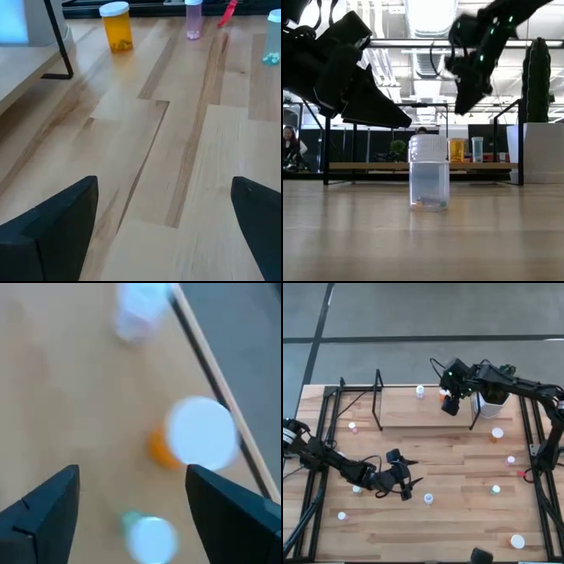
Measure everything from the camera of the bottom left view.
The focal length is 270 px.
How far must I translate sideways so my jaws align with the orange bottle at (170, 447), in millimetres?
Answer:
It comes to 24 mm right.
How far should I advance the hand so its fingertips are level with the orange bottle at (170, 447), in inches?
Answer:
I'd say 2.3 in.
